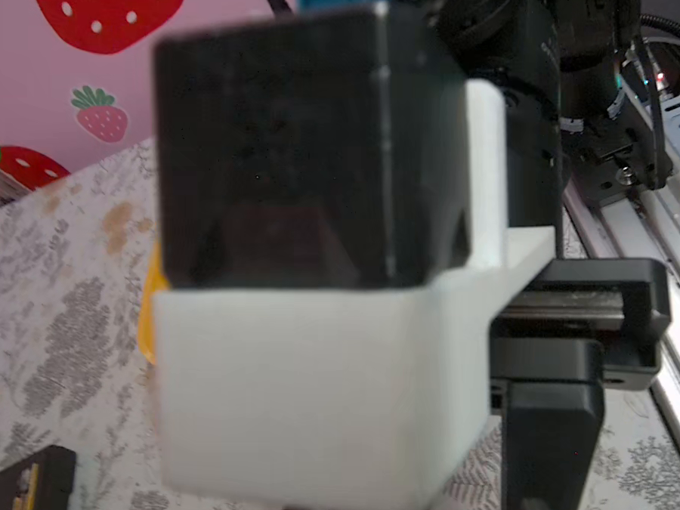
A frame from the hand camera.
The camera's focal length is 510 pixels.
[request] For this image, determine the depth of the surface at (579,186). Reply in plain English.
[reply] Its depth is about 380 mm.
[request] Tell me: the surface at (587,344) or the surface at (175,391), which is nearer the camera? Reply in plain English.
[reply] The nearer one is the surface at (175,391).
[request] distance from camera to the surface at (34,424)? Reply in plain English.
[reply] It's roughly 547 mm from the lens.
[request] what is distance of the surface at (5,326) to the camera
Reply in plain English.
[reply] Estimated at 650 mm.
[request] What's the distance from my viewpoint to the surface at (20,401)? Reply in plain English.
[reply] Roughly 573 mm from the viewpoint.
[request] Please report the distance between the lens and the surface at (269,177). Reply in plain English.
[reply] It's roughly 47 mm from the lens.
